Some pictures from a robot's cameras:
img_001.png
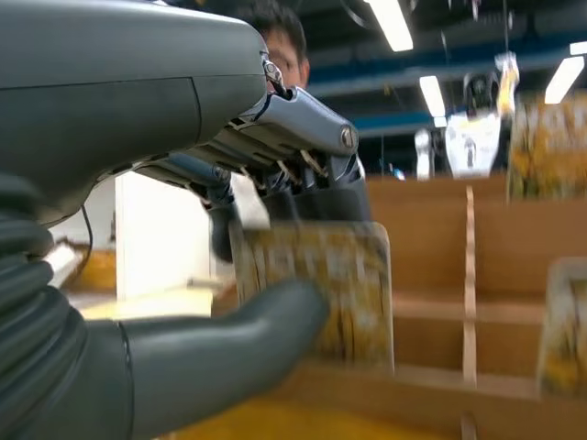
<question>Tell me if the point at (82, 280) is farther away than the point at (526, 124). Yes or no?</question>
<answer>Yes</answer>
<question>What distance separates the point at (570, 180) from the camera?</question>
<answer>20.2 cm</answer>
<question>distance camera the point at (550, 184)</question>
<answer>20.6 cm</answer>
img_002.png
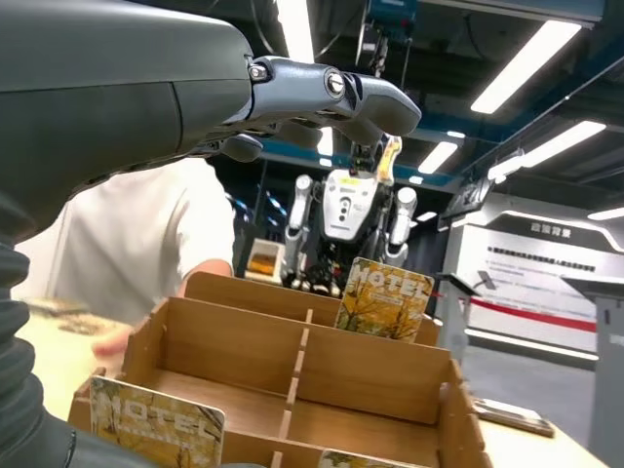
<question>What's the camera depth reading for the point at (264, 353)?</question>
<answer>31.2 cm</answer>
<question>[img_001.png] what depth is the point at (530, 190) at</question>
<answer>21.1 cm</answer>
